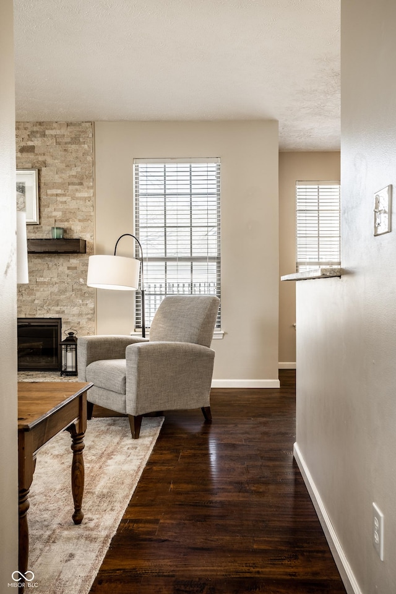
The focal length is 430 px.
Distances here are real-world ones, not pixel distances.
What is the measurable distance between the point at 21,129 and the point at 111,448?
12.1 ft

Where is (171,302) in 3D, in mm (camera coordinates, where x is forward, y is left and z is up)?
(3807, 237, -46)

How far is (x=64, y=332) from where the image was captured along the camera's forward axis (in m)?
4.73

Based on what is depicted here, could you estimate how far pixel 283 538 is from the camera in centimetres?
176

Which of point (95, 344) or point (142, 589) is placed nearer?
point (142, 589)

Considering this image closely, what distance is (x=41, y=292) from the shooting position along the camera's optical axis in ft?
15.6

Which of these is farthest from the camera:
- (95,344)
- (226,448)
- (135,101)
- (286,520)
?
(135,101)

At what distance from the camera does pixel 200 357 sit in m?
3.31

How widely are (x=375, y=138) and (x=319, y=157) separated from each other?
488cm

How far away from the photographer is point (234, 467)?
8.19 ft

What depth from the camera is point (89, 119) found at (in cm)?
466

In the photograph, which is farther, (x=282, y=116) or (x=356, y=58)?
(x=282, y=116)

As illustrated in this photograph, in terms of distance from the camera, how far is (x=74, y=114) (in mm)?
4539

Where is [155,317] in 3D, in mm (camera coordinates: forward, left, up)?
(3809, 374, -177)

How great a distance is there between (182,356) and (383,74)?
2382mm

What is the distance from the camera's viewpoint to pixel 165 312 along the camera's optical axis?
3.77 meters

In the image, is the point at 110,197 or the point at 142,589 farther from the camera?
the point at 110,197

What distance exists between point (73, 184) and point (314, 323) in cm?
350

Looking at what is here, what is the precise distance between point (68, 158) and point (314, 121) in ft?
8.93

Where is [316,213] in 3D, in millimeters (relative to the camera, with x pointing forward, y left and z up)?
(5816, -1597, 1130)

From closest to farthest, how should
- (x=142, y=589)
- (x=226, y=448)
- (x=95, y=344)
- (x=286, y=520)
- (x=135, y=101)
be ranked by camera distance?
1. (x=142, y=589)
2. (x=286, y=520)
3. (x=226, y=448)
4. (x=95, y=344)
5. (x=135, y=101)

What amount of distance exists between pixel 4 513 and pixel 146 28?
310 cm

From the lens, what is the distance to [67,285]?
15.5ft
